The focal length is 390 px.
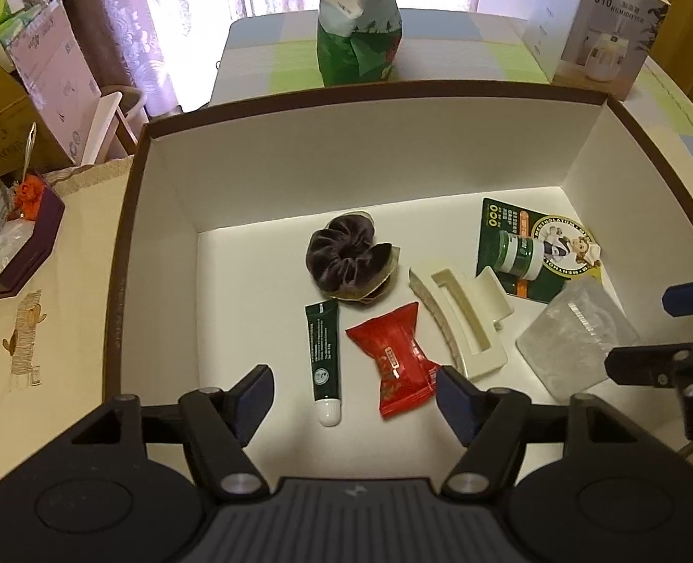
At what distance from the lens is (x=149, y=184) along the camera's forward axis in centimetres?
20.0

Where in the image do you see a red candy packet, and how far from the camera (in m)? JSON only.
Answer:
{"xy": [395, 358], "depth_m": 0.225}

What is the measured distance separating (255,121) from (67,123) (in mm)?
915

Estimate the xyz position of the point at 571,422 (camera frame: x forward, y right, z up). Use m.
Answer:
(0.073, 0.051, -0.032)

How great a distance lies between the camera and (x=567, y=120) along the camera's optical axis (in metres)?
0.25

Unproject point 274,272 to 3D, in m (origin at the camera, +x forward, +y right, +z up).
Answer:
(0.283, -0.053, 0.007)

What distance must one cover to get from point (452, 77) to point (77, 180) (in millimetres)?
804

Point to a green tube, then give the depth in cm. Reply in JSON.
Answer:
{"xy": [325, 358], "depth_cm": 24.3}

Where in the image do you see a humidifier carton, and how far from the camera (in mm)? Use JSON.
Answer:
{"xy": [603, 25], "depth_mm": 316}

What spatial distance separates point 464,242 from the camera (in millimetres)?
296

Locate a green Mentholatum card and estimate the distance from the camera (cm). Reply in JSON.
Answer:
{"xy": [530, 249], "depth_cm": 25.8}

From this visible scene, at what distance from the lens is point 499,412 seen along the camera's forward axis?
0.09m

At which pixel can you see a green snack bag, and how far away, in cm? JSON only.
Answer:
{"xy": [358, 25], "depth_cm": 29.9}

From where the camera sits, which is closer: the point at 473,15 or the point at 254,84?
the point at 254,84

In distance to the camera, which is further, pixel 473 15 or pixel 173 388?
pixel 473 15

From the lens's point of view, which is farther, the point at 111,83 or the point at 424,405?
the point at 111,83

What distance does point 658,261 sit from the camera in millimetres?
218

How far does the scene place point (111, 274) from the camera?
0.501 ft

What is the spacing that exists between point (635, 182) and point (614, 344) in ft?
0.48

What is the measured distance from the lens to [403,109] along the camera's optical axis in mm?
229

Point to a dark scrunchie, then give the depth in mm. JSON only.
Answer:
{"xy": [348, 259], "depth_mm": 249}

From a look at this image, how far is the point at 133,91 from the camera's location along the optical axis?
1229mm

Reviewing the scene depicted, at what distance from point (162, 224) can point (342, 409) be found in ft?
0.53
